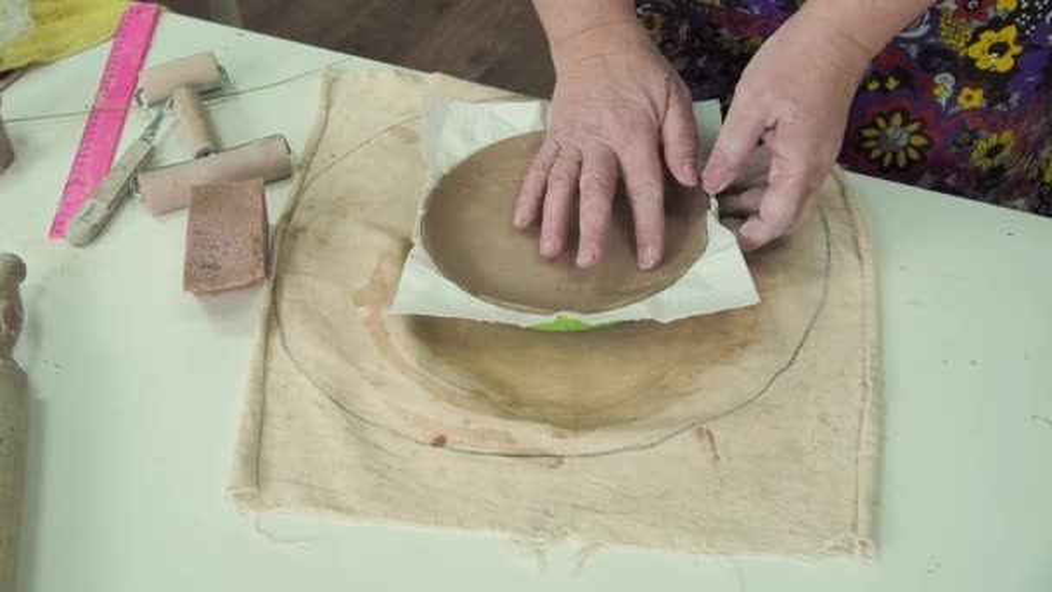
- Could you estimate how far the terracotta colored clay at pixel (514, 253) is from the camera? Roughly is fine.
- 1.08 metres
- Calculate the distance from the surface at (187, 409) to the terracotta colored clay at pixel (514, 253). Roughly is fine.
- 0.26 metres
- What's the camera depth reading for the beige canvas cloth at pixel (551, 395)? Roughly is fine.
- 1.02 metres
- How far into the scene is the surface at (134, 156), counting from the camera? Roughly is fine.
- 1.16 metres
- need distance the beige canvas cloth at pixel (551, 395) to the surface at (291, 222)
Roughly is fine.
- 0.26 metres
- what is distance of the surface at (914, 343) to the camera
Roughly is fine.
- 1.04 metres
- From this vantage point, how far off is the surface at (187, 409)? Roughly is fine.
- 1.01 metres
